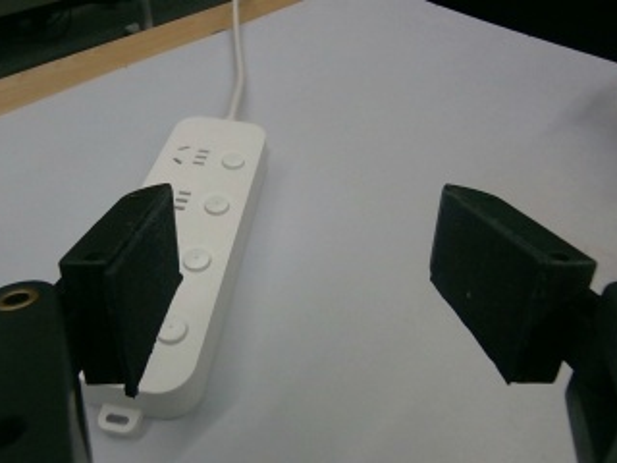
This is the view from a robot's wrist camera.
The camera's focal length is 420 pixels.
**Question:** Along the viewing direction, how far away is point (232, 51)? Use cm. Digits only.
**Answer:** 45.4

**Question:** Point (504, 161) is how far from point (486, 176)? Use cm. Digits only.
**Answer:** 3.0

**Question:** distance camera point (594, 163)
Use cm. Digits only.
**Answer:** 36.9

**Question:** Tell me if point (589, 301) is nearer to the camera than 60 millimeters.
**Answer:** No

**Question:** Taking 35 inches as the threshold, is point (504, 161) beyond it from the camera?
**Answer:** No

